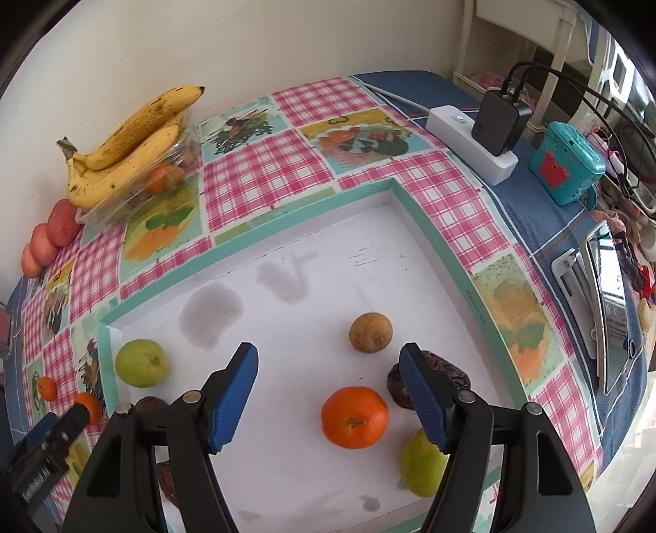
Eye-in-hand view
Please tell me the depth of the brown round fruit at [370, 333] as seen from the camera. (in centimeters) 14.8 cm or so.
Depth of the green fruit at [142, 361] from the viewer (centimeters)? Somewhere near 13.8 cm.
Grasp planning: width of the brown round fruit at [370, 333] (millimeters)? roughly 27 mm
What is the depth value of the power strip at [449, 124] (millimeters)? Depth: 217 mm.
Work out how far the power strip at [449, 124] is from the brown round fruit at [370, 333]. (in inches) They're about 9.7 in apart.
